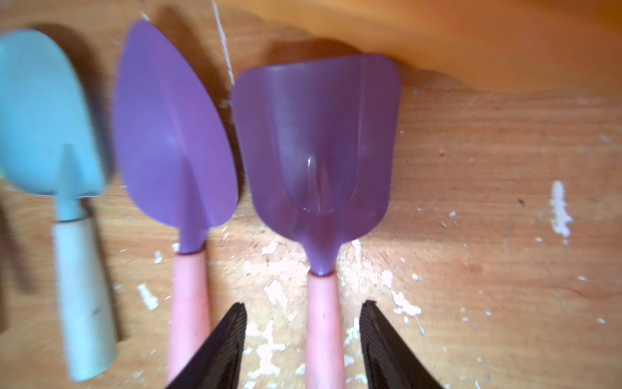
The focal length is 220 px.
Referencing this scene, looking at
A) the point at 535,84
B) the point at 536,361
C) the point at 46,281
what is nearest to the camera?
the point at 535,84

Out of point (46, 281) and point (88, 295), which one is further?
point (46, 281)

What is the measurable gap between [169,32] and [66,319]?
18.0 centimetres

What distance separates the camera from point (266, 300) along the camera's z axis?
145 millimetres

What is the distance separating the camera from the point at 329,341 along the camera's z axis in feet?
0.398

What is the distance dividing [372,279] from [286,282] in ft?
0.174

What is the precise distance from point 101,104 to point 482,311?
25.2 cm

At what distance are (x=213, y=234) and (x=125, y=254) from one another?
0.070m

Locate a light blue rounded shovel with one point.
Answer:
(44, 118)

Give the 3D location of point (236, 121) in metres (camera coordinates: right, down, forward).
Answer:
(-0.032, -0.030, 0.103)

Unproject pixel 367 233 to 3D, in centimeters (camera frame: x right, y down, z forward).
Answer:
(3.6, 2.4, 12.6)

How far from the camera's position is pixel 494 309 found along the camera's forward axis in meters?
0.125

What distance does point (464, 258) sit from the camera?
0.121 meters

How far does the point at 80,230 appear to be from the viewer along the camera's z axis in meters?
0.139

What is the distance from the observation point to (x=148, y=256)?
0.494 feet

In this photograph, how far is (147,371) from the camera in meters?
0.175

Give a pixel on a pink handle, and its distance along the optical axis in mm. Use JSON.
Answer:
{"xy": [190, 298], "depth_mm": 130}

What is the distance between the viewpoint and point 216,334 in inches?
2.93
